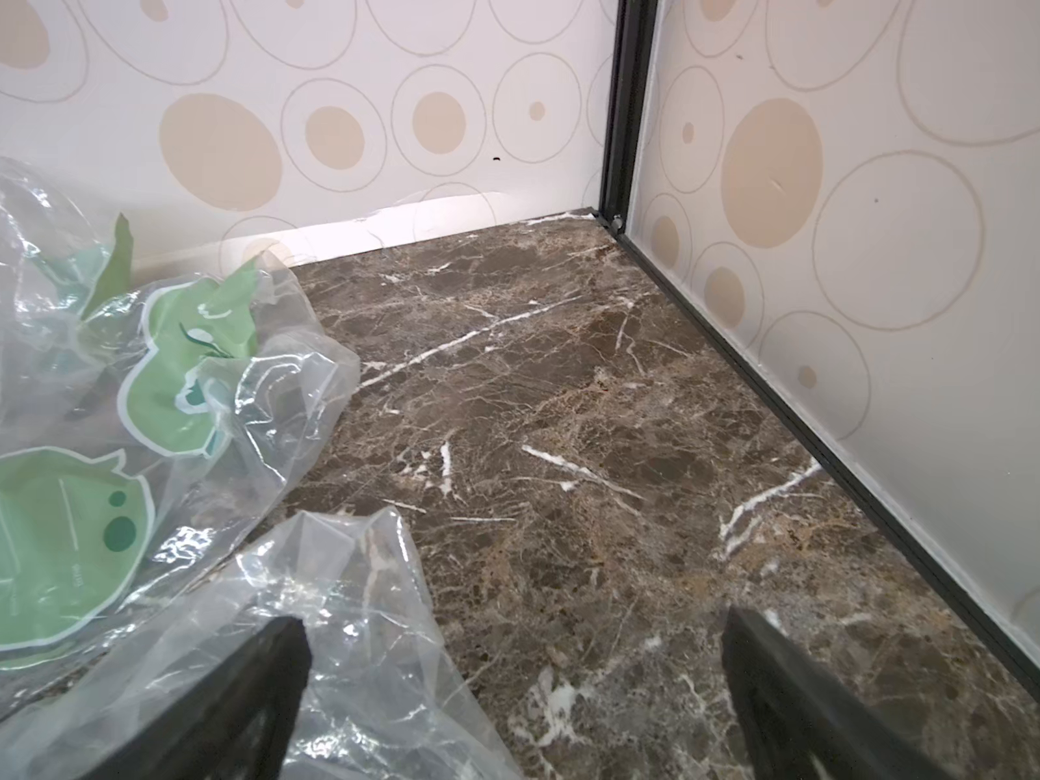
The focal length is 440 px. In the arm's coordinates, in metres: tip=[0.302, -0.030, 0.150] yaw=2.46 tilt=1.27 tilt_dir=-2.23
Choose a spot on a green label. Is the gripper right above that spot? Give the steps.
Green label: pixel (19, 543)
Spot straight below the gripper: (533, 756)
Offset right in the image ≈ -0.251 m
Offset up in the image ≈ 0.068 m
Image right, in the arm's axes = (cos(yaw), sin(yaw)) = (cos(2.46), sin(2.46)) = (-0.777, 0.630)
Image up, in the arm's axes = (-sin(yaw), cos(yaw)) = (-0.630, -0.777)
Move = offset right * image right + offset up * image up = -0.251 * (-0.777, 0.630) + 0.068 * (-0.630, -0.777) = (0.152, -0.211) m
Target = tip + move = (0.302, -0.030) + (0.152, -0.211) = (0.454, -0.241) m
Length of the move = sqrt(0.152^2 + (-0.211)^2) = 0.260 m
Lined up (within 0.02 m)? 0.260 >= 0.02, so no
